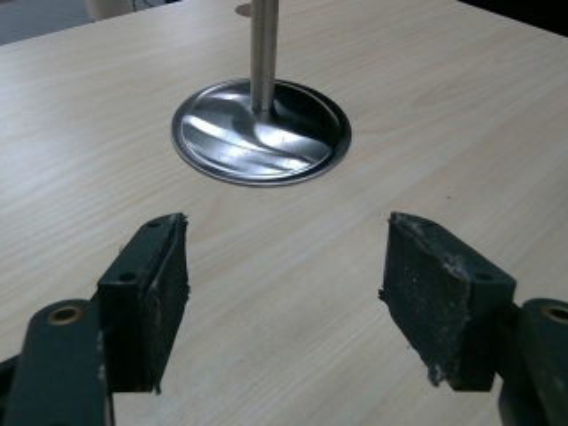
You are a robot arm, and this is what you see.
Tell me: the spot at <144, 107> or the spot at <222, 277>, which is nearer the camera?
Answer:
the spot at <222, 277>
Which is at a greater distance from the camera, the spot at <151, 377> or the spot at <323, 357>?
Answer:
the spot at <323, 357>
The spot at <391, 258> — depth?
Answer:
0.100 metres
Assess if the spot at <194, 215> is at a larger distance from the camera than the spot at <499, 121>.
Answer:
no
